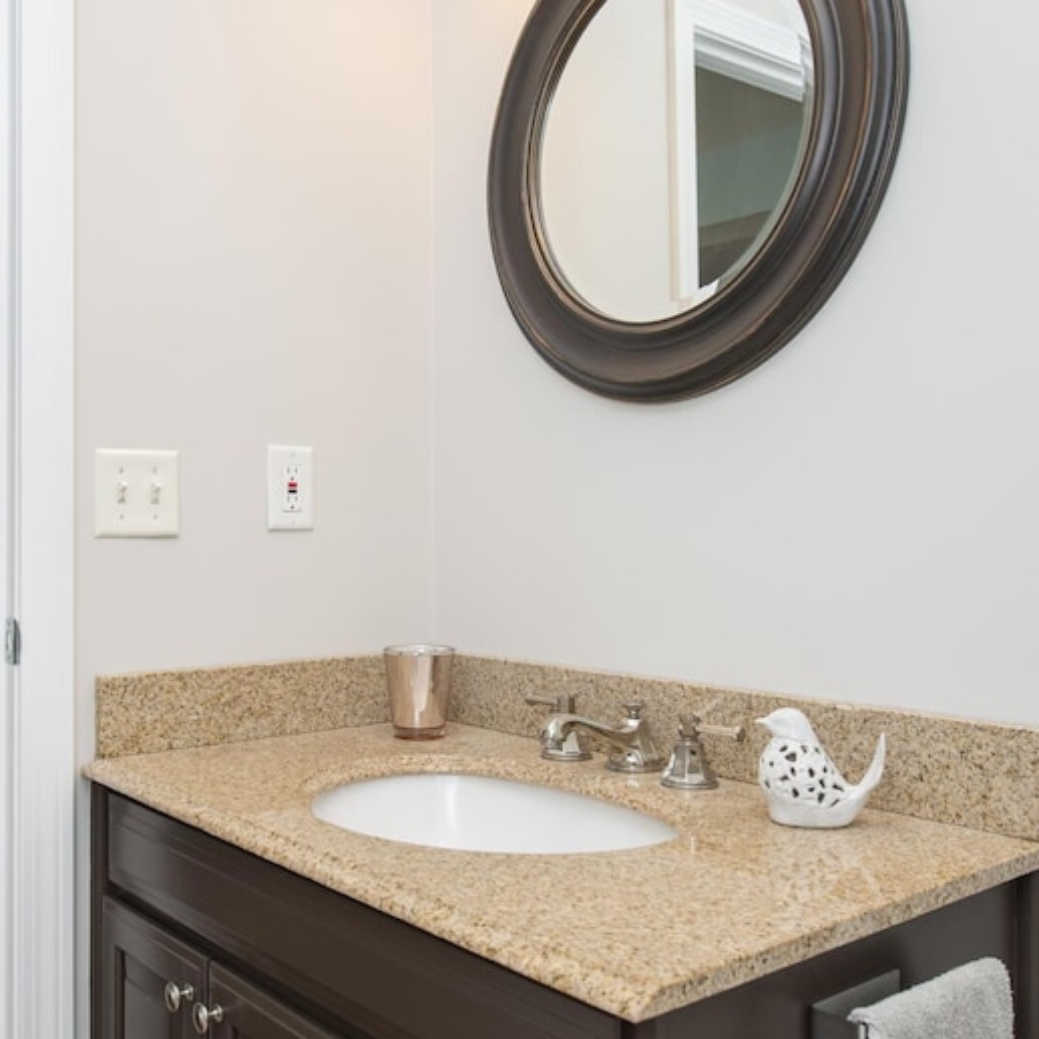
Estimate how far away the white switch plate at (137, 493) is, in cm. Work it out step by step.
Edge pixels: (136, 449), (136, 538)
True size ≈ 12.3 cm
Size in pixels = 538 − 449 = 89 px
Focal length ≈ 1160 px
Distance = focal length × true size ÷ size in pixels = 1160 × 12.3 ÷ 89 = 160.3 cm
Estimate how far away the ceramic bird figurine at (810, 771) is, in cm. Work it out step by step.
Edge pixels: (757, 768), (885, 767)
True size ≈ 12.9 cm
Size in pixels = √((885 − 757)² + (768 − 767)²) = 128 px
Distance = focal length × true size ÷ size in pixels = 1160 × 12.9 ÷ 128 = 116.9 cm
